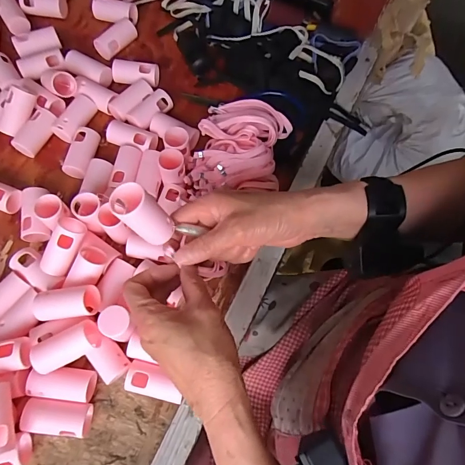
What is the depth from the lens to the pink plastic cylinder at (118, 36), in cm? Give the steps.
Edges: (98, 53), (133, 24)
Real size across the view ≈ 6.8 cm
Size in pixels = √((133 - 98)² + (53 - 24)²) = 45 px
Focal length ≈ 360 px
Depth = focal length × real size / size in pixels = 360 × 6.8 / 45 = 54.4 cm
